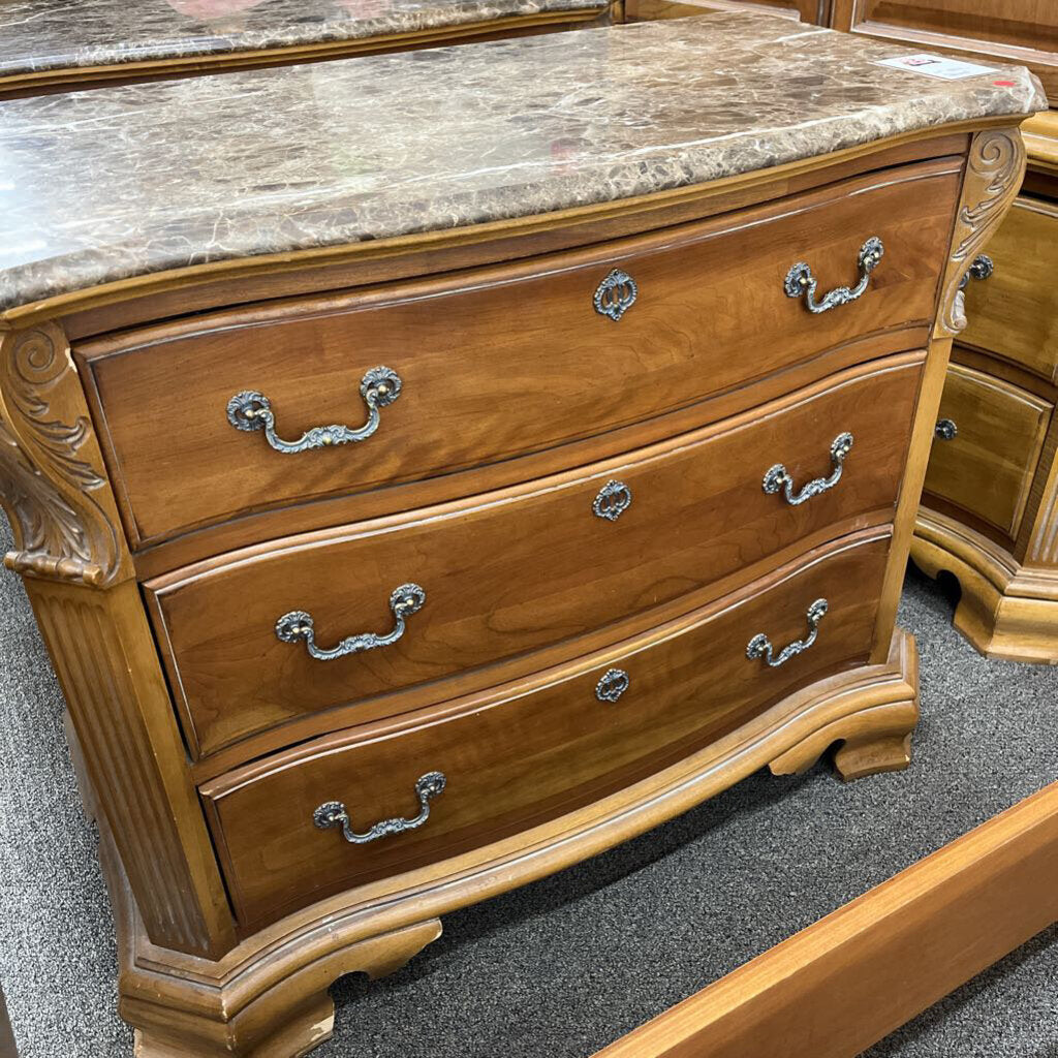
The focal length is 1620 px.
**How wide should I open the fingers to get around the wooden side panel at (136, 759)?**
0.3 feet

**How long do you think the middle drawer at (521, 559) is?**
2.3 feet

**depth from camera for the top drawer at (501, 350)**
4.5 feet

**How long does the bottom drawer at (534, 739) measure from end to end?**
2.2 feet

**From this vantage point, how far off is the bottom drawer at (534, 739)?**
5.1 feet

